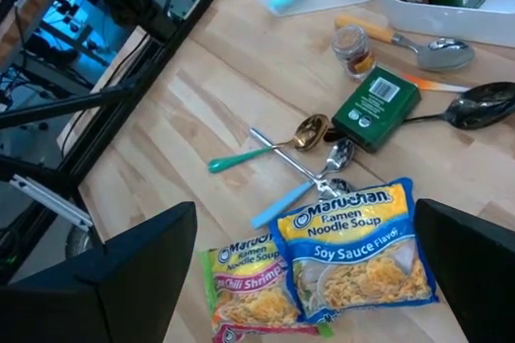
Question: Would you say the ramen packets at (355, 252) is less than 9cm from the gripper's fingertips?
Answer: no

